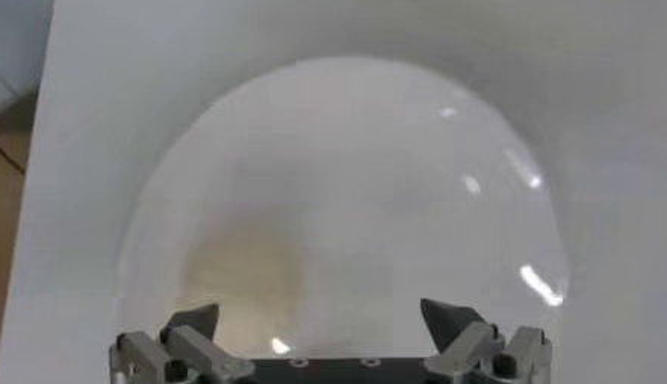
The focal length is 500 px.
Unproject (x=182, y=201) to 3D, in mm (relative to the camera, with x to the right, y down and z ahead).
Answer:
(-98, 6, 317)

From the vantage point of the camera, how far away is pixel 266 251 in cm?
34.1

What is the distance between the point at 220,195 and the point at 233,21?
0.118 meters

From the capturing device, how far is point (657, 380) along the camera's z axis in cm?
42.7

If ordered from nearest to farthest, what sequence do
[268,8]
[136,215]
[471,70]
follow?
[136,215], [268,8], [471,70]

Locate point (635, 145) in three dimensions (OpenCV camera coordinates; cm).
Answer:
(24.2, -3.7, 41.5)

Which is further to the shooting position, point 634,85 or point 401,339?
point 634,85

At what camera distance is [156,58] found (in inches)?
12.74

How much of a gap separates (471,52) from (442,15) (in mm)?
34

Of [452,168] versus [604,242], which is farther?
[604,242]

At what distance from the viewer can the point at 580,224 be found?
15.94 inches

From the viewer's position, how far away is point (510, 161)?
364 mm

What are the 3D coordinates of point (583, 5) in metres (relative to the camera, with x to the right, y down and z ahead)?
(0.193, -0.145, 0.400)

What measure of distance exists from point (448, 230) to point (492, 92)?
0.109 m

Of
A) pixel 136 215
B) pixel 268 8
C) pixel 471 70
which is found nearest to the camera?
pixel 136 215

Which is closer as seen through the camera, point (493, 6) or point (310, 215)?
point (310, 215)

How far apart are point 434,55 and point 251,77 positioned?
13.6 centimetres

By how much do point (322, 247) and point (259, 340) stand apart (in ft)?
0.257

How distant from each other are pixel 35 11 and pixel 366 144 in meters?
0.685

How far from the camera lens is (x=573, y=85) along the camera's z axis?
1.313 ft

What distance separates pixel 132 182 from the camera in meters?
0.322

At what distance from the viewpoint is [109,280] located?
1.052 ft

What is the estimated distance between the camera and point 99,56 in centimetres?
31.5
